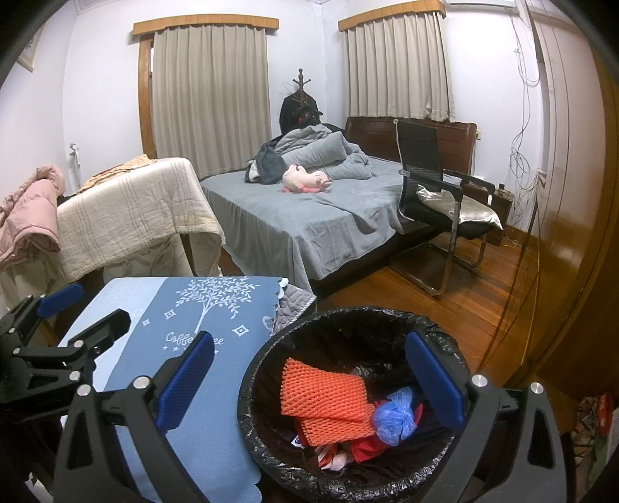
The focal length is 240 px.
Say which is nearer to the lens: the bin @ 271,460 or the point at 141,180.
The bin @ 271,460.
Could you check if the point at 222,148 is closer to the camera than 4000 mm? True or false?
True.
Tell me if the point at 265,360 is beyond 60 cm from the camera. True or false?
False.
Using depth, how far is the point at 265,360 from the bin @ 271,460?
~168 mm.
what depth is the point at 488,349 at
~844 mm.
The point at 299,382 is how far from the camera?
~339 mm.
